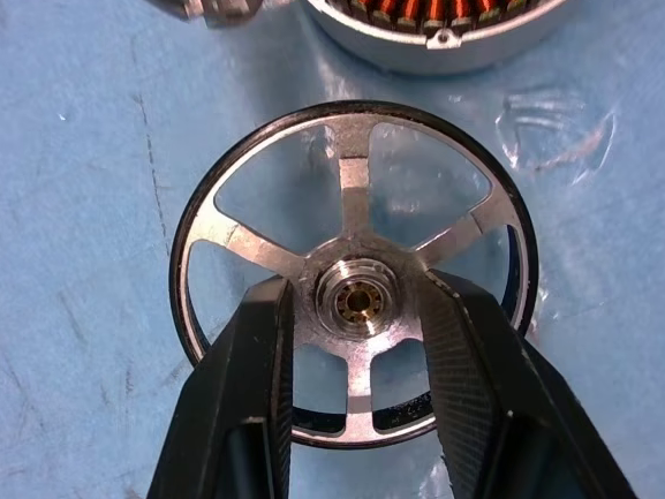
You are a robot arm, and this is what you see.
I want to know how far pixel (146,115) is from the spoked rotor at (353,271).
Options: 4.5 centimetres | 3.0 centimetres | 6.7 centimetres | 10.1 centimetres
10.1 centimetres
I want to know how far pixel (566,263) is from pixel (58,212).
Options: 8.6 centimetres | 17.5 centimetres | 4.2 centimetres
17.5 centimetres
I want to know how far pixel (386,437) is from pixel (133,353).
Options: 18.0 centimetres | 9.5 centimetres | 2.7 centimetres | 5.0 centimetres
9.5 centimetres
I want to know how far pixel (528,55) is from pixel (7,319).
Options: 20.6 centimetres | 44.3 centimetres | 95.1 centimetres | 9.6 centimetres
20.6 centimetres
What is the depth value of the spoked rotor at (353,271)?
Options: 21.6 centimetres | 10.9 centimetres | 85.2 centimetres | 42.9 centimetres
10.9 centimetres
